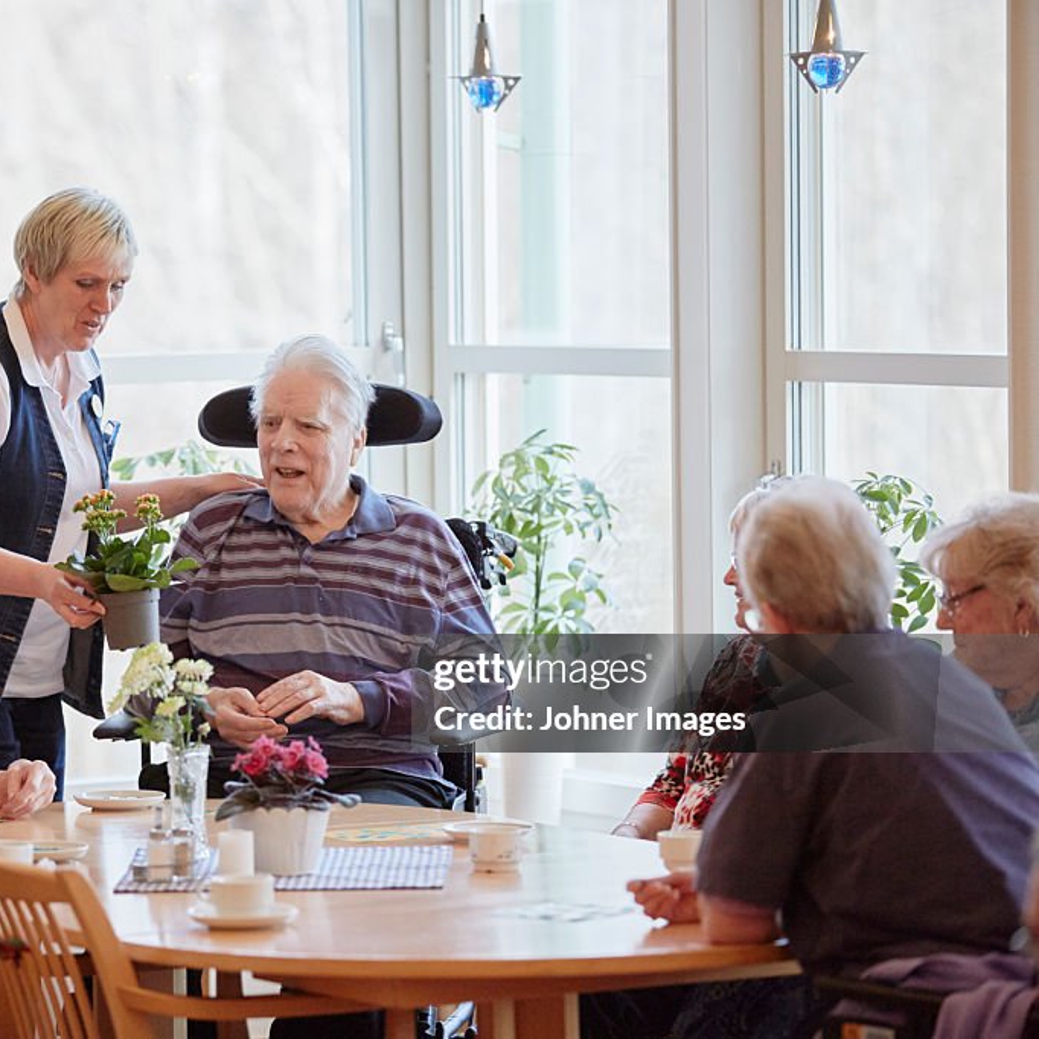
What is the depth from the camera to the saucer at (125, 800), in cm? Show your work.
Opposite edges: (73, 800), (165, 800)
Actual size parallel to the image plane ≈ 15.5 cm
Size in pixels = 165 - 73 = 92 px
Focal length ≈ 3690 px
Distance from the camera = focal length × actual size / size in pixels = 3690 × 15.5 / 92 = 621.7 cm
